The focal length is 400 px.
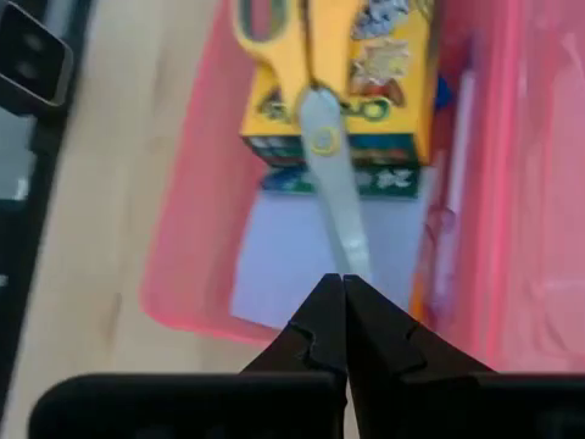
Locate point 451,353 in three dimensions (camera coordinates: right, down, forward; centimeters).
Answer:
(2.6, 2.2, 6.3)

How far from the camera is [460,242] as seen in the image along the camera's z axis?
159mm

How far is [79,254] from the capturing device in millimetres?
216

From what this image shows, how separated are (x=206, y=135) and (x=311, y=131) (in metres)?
0.087

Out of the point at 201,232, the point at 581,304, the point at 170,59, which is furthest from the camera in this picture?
the point at 170,59

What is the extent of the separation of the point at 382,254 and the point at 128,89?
18.2 centimetres

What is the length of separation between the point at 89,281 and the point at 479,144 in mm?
203

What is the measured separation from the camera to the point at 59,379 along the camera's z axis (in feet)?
0.653

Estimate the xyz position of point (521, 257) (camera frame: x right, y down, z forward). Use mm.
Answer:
(92, 16, 155)

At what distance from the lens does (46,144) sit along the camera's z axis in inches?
9.65

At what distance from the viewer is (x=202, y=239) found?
197 mm

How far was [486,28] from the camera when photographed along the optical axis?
0.182m

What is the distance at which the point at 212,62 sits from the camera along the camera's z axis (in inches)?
8.97

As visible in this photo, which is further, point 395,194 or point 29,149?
point 29,149

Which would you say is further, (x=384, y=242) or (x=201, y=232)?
(x=201, y=232)

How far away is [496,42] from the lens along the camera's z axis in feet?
0.591

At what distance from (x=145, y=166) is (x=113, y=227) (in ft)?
0.121
